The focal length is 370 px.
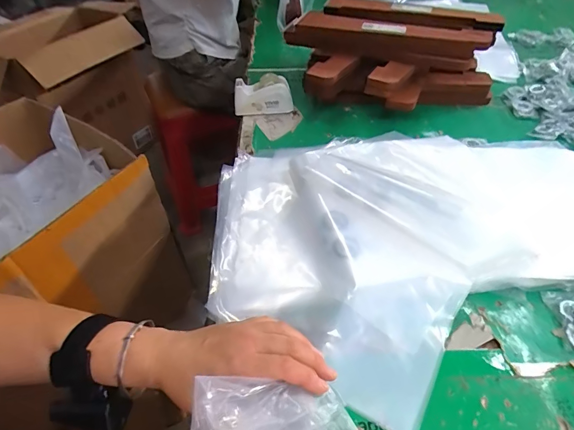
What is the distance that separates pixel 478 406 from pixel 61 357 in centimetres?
39.5

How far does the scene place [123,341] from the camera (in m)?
0.335

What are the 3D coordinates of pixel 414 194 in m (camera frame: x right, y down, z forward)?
(0.174, -0.028, 0.500)

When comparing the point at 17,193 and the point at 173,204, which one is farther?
the point at 173,204

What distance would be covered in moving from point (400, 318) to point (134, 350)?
0.279 metres

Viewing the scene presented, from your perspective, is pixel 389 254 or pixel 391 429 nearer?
pixel 391 429

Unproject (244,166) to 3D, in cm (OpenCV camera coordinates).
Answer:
(-7.2, -8.2, 61.9)

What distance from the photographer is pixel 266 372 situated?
1.029 ft

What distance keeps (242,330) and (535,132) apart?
66.1 centimetres

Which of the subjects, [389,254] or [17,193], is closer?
[389,254]

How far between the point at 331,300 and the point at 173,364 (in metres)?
0.185

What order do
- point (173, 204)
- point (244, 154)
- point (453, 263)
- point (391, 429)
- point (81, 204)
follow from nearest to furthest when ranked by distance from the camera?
point (391, 429), point (453, 263), point (81, 204), point (244, 154), point (173, 204)

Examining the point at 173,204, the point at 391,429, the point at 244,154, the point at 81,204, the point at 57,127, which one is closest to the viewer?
the point at 391,429

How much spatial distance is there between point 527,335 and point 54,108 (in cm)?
83.2

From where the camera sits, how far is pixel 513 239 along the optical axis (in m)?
0.452

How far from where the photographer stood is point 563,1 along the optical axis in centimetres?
130.8

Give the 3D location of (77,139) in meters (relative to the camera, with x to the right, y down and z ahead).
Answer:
(-0.399, -0.144, 0.699)

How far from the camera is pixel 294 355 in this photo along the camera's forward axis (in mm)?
329

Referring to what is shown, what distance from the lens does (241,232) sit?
516mm

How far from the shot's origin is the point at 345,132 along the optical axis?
0.712m

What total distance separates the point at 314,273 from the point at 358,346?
103mm

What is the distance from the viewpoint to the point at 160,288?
76.2cm

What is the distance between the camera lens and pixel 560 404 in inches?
14.12
